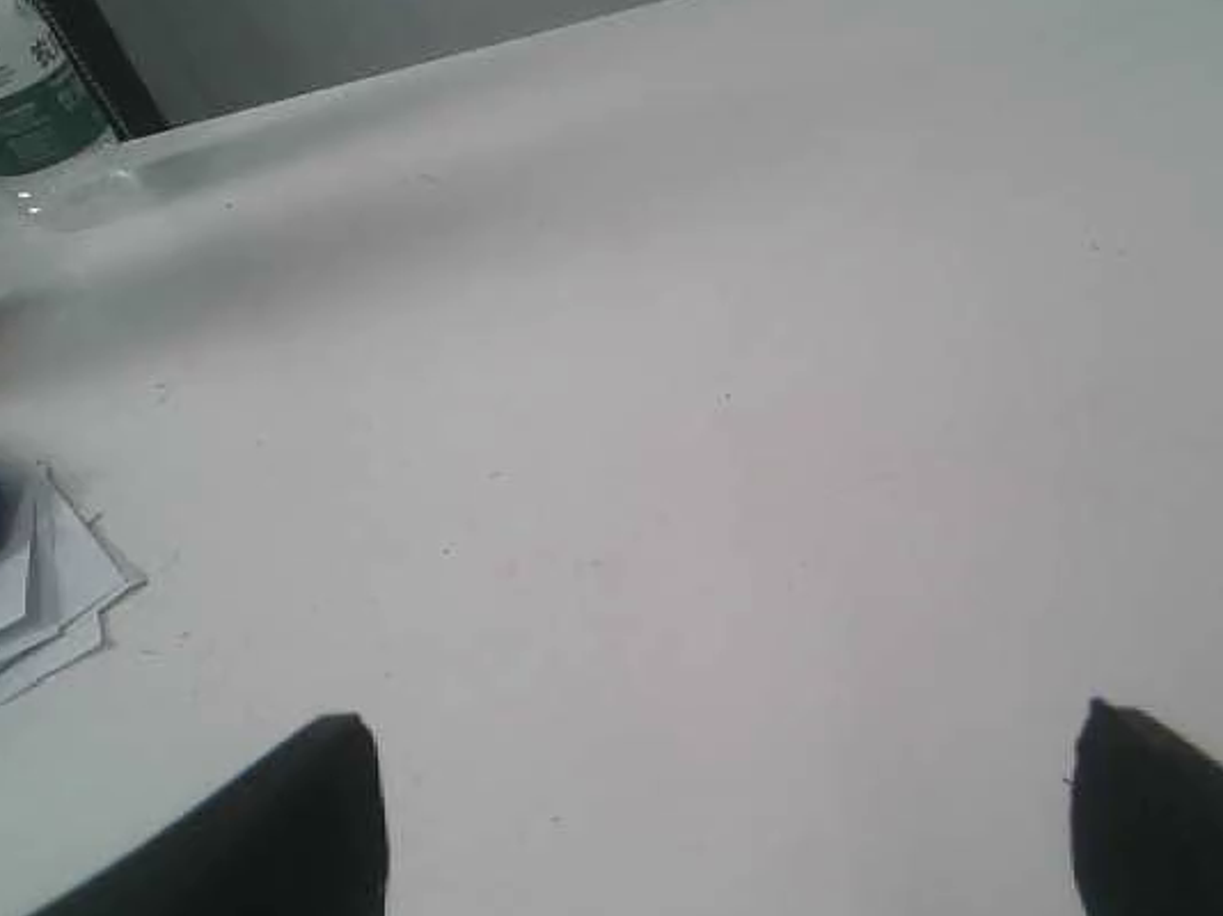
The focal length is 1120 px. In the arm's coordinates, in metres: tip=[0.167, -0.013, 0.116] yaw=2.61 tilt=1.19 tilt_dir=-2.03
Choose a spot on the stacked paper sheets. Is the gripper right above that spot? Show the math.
Stacked paper sheets: at (51, 594)
Spot straight below the gripper: below the image
Gap right in the image ≈ -0.249 m
Gap up in the image ≈ 0.187 m
Image right, in the arm's axes = (cos(yaw), sin(yaw)) = (cos(2.61), sin(2.61)) = (-0.862, 0.507)
Image up, in the arm's axes = (-sin(yaw), cos(yaw)) = (-0.507, -0.862)
Move = gap right × image right + gap up × image up = -0.249 × (-0.862, 0.507) + 0.187 × (-0.507, -0.862) = (0.120, -0.287) m
Target = tip + move = (0.167, -0.013) + (0.120, -0.287) = (0.287, -0.300) m
Length of the move = √(0.120² + (-0.287)²) = 0.311 m
Lined up (within 0.02 m)? 0.311 ≥ 0.02, so no
